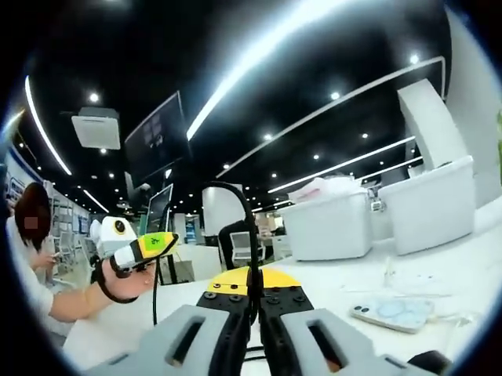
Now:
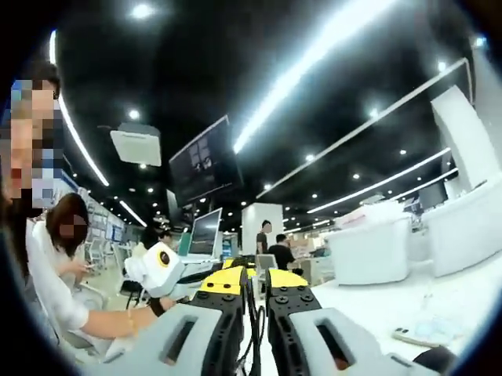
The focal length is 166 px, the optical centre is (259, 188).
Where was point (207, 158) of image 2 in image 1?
[159, 135]
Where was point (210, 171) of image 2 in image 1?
[162, 147]
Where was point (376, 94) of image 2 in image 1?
[338, 77]
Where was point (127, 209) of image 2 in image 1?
[90, 198]
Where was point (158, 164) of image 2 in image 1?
[118, 147]
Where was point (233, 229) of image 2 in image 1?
[195, 211]
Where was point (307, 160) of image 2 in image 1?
[266, 140]
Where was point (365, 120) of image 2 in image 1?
[326, 102]
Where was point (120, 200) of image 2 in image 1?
[83, 189]
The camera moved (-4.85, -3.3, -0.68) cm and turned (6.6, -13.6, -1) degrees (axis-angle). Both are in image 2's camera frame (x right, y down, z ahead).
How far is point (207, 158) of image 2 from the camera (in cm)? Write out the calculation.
Same point in image 1: (159, 135)
Lens distortion: too large to triangulate
Depth by eye ≈ 84.6 cm
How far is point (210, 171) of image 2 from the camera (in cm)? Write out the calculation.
Same point in image 1: (162, 147)
Lens distortion: too large to triangulate
Depth by eye ≈ 84.1 cm
